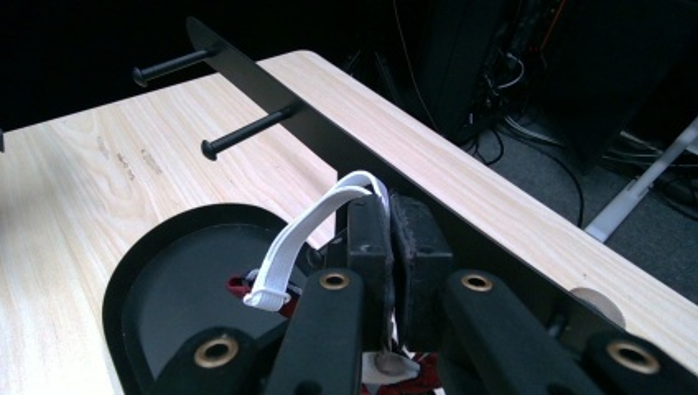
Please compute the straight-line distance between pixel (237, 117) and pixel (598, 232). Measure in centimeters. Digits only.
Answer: 125.6
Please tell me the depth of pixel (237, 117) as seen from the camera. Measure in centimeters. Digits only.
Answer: 46.3
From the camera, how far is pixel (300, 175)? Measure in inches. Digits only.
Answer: 15.6
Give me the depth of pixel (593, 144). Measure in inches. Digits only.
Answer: 49.6
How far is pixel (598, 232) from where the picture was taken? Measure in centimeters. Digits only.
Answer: 120.1
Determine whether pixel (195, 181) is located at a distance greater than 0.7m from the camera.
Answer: No
